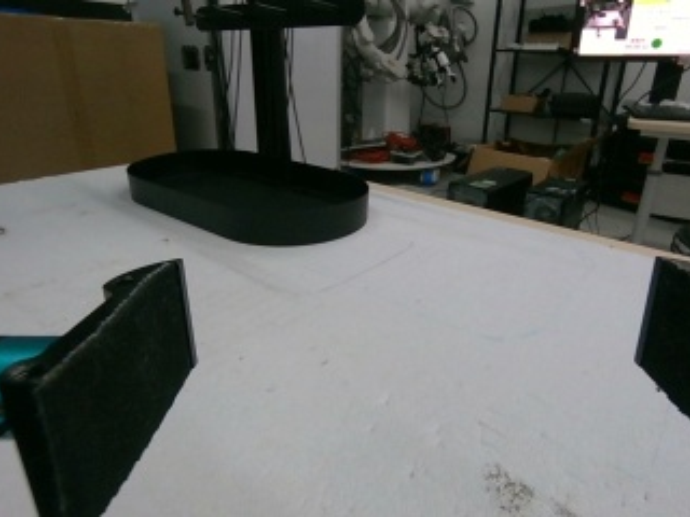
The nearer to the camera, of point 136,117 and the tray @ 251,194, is the tray @ 251,194.
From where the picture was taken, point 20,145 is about 1.66 metres away.
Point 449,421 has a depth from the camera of 0.21 metres.
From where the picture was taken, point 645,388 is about 0.22 metres away.
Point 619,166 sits 2.48 metres from the camera.
